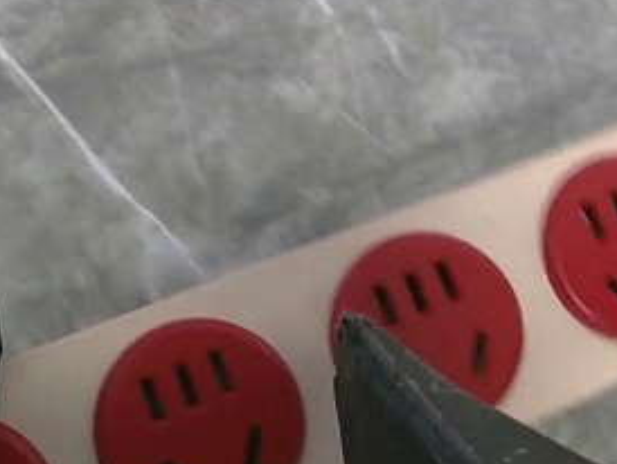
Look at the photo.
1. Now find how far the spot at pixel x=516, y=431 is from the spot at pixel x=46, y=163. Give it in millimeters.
I get 120 millimeters.
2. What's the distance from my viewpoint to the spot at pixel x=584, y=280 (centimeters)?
Roughly 17.3 centimeters from the viewpoint.
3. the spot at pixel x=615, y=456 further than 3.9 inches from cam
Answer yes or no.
Yes.
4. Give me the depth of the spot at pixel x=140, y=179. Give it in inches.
About 7.3 inches from the camera.
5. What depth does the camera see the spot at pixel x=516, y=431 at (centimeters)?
Estimated at 9.8 centimeters.
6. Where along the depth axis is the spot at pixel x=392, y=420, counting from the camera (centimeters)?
Depth: 11.0 centimeters.
